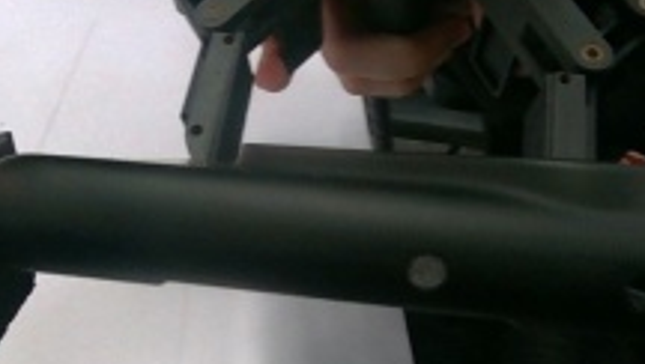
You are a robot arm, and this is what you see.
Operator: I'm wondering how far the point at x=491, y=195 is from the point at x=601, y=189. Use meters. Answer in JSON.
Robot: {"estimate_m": 0.014}
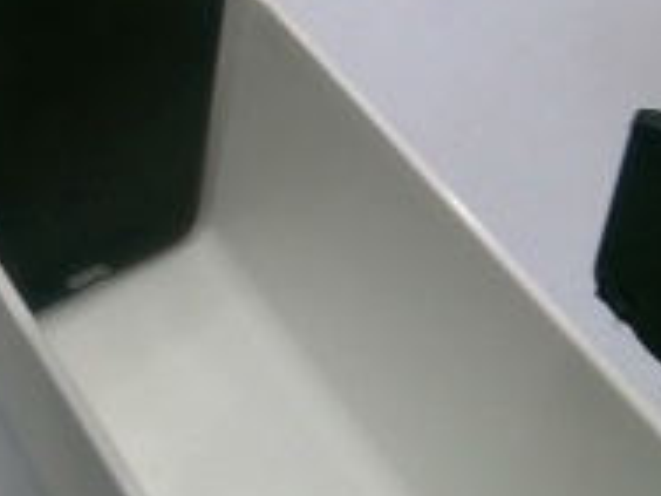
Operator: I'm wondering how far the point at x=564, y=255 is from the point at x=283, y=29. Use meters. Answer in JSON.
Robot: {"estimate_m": 0.165}
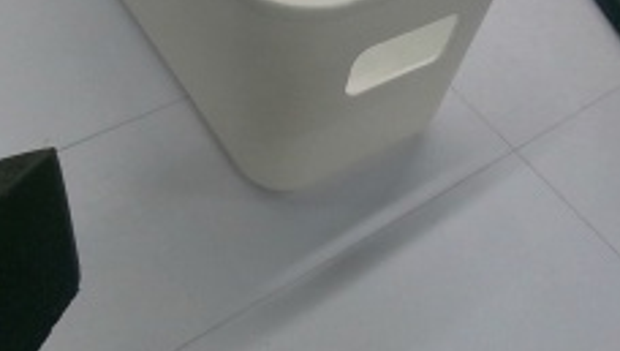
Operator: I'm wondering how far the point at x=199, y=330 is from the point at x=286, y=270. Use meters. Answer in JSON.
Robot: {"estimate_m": 0.036}
